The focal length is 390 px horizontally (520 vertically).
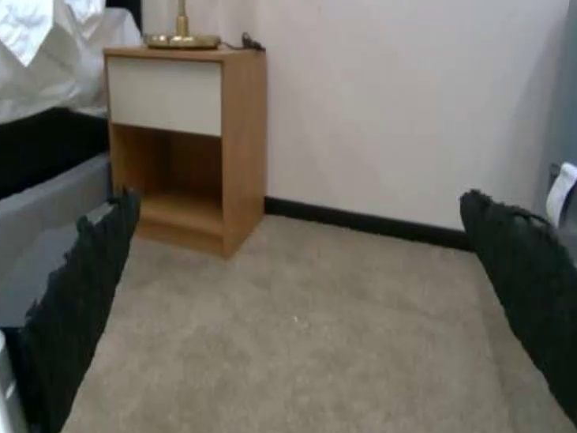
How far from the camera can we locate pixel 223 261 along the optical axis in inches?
43.85

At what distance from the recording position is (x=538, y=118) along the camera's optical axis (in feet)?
3.602

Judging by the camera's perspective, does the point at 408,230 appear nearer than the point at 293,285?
No

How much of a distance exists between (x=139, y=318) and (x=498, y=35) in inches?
43.24

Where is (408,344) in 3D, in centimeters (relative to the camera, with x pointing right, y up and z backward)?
(26.3, -21.1, -86.8)

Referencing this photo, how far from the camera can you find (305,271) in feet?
3.576

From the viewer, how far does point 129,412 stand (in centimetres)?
67.1

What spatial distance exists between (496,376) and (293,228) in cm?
68.1

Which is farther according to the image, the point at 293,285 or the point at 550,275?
the point at 293,285

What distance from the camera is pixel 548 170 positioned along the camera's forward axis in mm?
987

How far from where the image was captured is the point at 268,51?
1291mm

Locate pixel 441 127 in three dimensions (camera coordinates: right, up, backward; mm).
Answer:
(459, 201, -1178)

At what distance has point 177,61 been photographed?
101.3 centimetres

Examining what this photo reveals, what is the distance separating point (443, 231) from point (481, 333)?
0.365 meters

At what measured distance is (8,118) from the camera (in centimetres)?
84.8

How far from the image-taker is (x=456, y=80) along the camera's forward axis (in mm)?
1138

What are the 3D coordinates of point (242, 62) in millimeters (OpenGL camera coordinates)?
(-134, 337, -1102)

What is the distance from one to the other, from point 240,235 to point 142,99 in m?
0.417

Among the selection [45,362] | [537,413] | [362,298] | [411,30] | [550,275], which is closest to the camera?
[45,362]

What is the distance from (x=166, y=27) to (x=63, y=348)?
4.768 feet

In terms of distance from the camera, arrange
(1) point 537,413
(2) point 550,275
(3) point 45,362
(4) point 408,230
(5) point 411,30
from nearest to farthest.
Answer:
(3) point 45,362
(2) point 550,275
(1) point 537,413
(5) point 411,30
(4) point 408,230

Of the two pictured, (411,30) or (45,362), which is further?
(411,30)

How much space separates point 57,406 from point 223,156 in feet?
3.270
